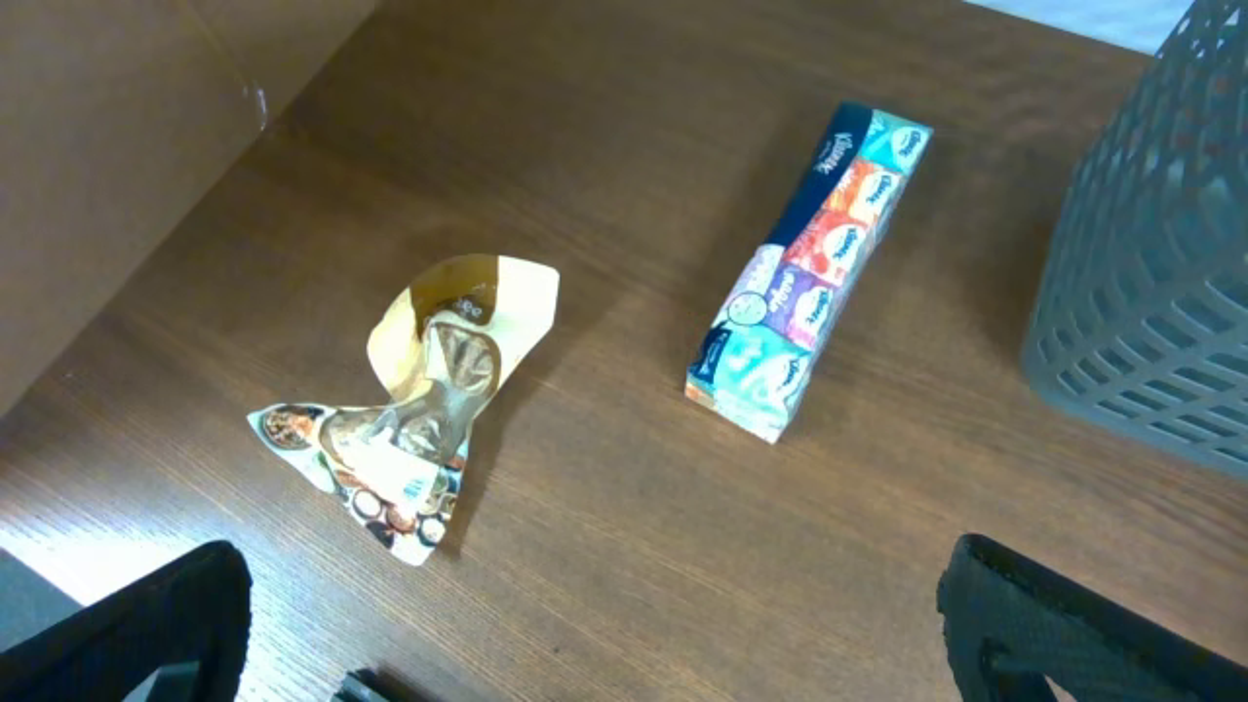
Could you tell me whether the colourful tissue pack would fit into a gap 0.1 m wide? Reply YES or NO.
YES
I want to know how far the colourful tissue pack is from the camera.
~0.407 m
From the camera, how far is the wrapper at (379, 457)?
~0.408 m
